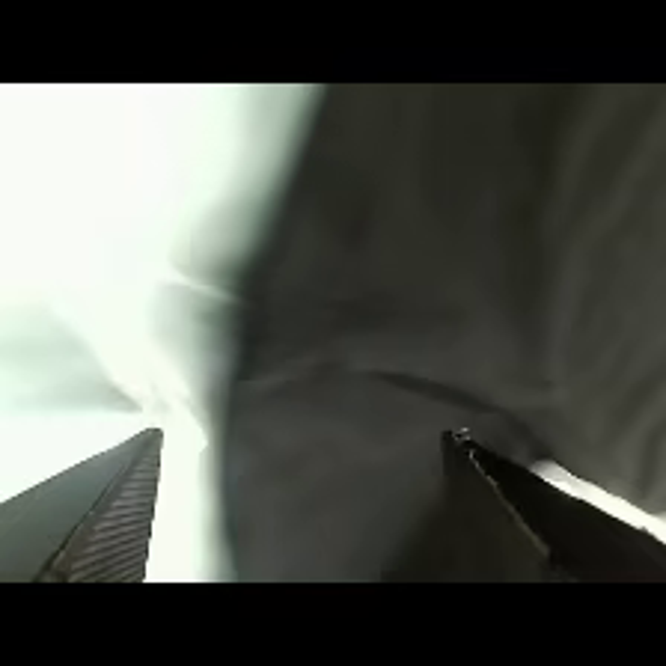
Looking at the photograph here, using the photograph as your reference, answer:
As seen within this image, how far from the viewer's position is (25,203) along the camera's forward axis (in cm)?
14.1

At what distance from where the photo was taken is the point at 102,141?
5.58 inches

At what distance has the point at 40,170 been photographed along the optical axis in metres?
0.139
